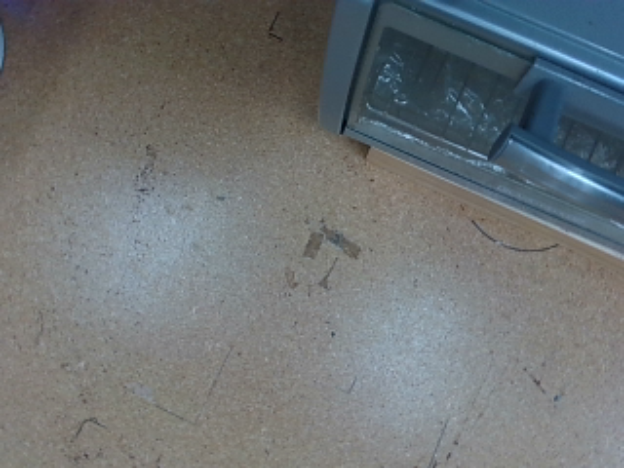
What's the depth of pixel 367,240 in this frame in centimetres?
50.8
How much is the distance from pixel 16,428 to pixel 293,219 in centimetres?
29.2
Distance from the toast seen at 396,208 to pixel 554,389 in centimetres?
Can't see any toast
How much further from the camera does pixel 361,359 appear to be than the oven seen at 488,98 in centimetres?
8.1
